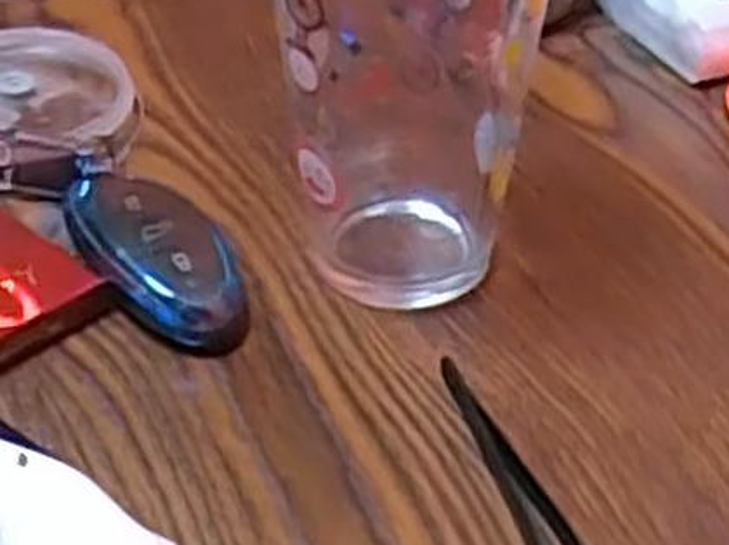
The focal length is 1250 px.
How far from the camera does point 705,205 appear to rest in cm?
43.5

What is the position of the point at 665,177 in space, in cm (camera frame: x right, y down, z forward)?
(10.6, -3.3, 44.6)

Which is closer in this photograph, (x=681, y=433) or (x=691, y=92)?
(x=681, y=433)

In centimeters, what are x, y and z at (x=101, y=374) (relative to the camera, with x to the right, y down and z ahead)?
(-7.7, 3.0, 36.4)

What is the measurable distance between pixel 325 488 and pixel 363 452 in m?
0.02

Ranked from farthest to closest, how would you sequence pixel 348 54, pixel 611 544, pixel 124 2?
pixel 124 2 > pixel 348 54 > pixel 611 544

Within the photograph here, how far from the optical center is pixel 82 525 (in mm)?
266

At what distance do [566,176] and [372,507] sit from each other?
0.564 feet

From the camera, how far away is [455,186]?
409 mm

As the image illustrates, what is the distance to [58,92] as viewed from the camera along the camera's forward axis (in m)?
0.46

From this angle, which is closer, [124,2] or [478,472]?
[478,472]

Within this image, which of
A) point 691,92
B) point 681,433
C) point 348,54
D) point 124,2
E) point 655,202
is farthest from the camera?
point 124,2

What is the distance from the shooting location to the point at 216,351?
370 millimetres

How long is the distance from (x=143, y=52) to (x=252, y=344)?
176mm

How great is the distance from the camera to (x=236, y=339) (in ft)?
1.22

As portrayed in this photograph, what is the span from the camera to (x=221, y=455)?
340 mm

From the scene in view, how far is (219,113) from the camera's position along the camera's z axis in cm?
46.6

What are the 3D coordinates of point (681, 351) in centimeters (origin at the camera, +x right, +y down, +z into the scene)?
(9.5, 2.4, 37.4)

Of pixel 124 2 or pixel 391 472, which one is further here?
pixel 124 2

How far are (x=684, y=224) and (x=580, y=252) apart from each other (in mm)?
42

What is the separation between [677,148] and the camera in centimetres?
46.2

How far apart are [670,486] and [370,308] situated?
11.0 cm

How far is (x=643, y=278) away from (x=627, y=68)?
0.449 ft
